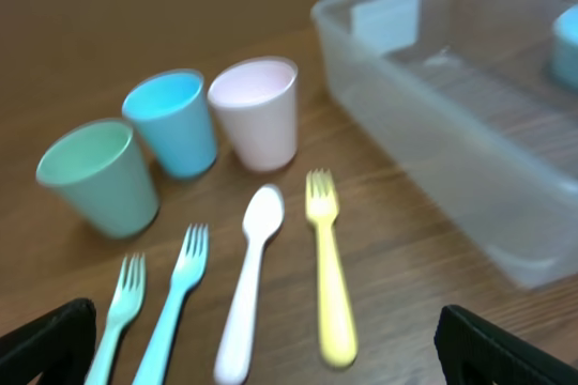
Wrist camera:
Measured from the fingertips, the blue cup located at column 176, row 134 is 24.9 cm away.
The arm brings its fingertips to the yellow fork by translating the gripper 4.3 cm right, 10.0 cm down and 8.2 cm forward.
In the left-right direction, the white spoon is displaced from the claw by 0.4 cm left.
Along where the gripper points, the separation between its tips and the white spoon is 18.4 cm.
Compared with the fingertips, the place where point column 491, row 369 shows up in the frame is lower.
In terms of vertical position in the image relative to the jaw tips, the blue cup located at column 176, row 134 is further up.
